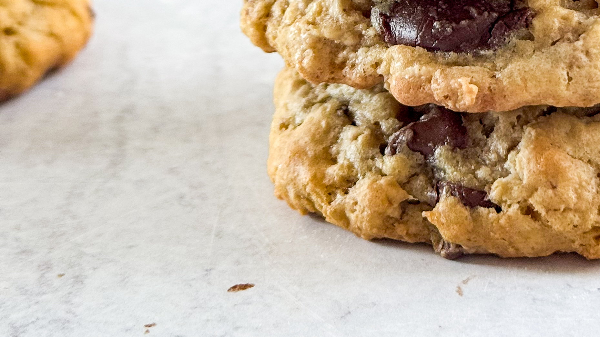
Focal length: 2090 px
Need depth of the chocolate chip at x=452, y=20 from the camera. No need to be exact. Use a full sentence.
The distance from the camera to the chocolate chip at x=452, y=20 is 276 mm.
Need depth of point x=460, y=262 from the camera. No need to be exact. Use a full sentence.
The distance from the camera to point x=460, y=262 is 282 mm.
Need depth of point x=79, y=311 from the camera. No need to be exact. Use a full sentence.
The distance from the camera to point x=79, y=311 is 274 mm.
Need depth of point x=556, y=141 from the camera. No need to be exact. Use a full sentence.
The distance from the camera to point x=556, y=141 is 281 mm.
